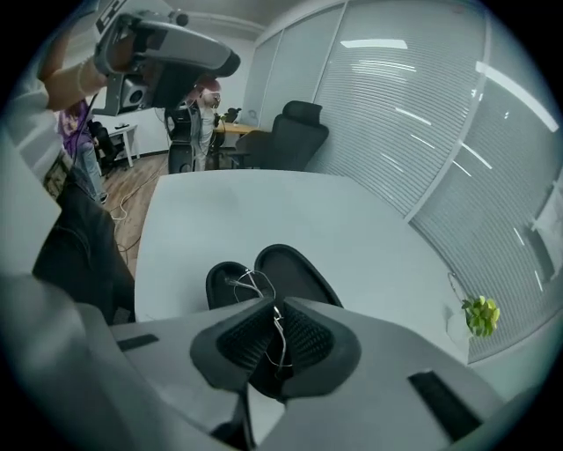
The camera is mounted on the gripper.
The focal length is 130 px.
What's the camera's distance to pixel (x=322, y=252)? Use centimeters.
26.4 centimeters
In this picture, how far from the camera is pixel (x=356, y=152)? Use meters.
0.725 meters
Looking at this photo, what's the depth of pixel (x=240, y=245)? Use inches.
9.0 inches
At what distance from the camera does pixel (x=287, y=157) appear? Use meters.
1.018 meters
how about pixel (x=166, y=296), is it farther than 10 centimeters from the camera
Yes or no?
Yes
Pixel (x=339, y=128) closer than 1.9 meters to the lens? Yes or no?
Yes
